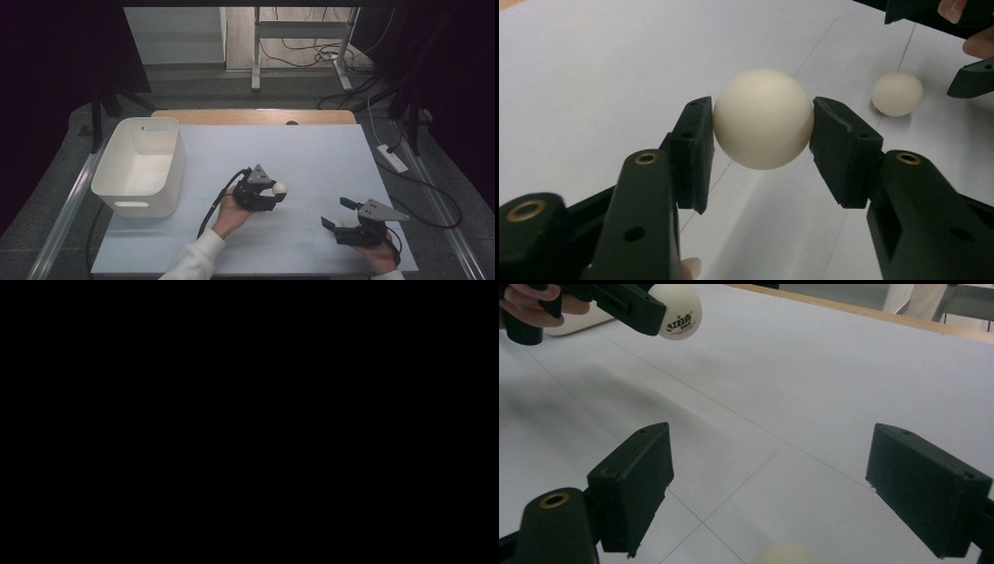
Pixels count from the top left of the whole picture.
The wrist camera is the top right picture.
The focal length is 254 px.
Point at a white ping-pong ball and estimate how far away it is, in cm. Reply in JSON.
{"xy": [764, 120], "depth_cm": 8.3}
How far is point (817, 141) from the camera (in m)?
0.100
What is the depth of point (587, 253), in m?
0.066
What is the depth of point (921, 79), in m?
0.278
